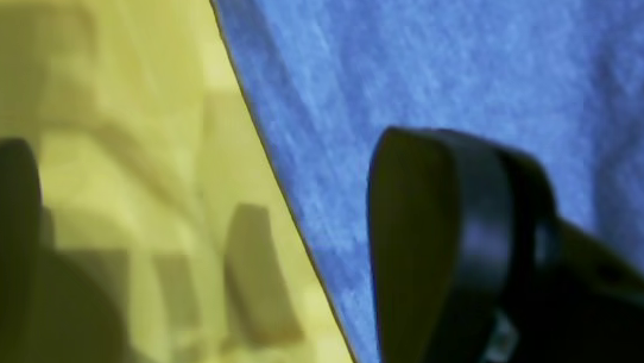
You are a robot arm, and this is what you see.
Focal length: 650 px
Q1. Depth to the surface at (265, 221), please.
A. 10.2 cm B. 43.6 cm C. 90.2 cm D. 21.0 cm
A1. D

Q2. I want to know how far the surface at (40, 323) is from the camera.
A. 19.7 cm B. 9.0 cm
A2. A

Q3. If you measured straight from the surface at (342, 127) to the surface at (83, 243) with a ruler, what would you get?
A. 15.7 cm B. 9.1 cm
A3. B

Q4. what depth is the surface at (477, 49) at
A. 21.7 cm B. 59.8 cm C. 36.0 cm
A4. A

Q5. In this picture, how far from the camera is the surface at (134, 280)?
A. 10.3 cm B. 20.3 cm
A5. B

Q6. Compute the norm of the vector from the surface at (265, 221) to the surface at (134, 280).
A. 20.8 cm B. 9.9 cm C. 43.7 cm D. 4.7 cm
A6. D

